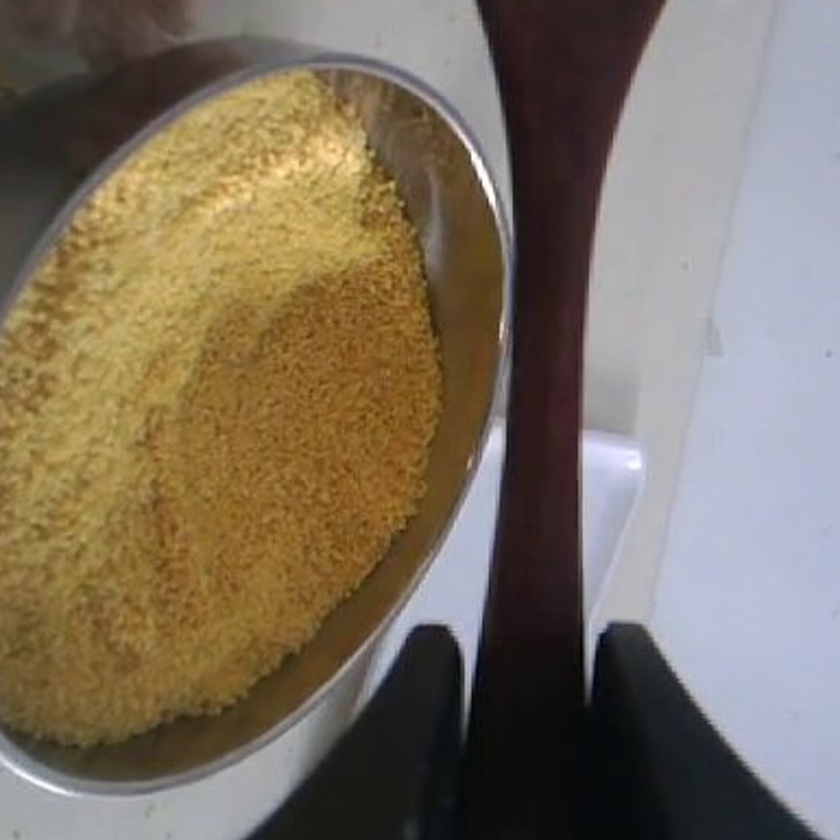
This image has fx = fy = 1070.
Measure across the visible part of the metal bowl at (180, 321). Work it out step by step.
True span ≈ 13.1 cm
Endpoints: (165, 789), (189, 45)
Apparent span = sqrt((189 - 165)^2 + (789 - 45)^2) = 744 px
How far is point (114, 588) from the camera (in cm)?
19.5
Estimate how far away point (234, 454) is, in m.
0.229
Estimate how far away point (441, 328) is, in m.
0.258
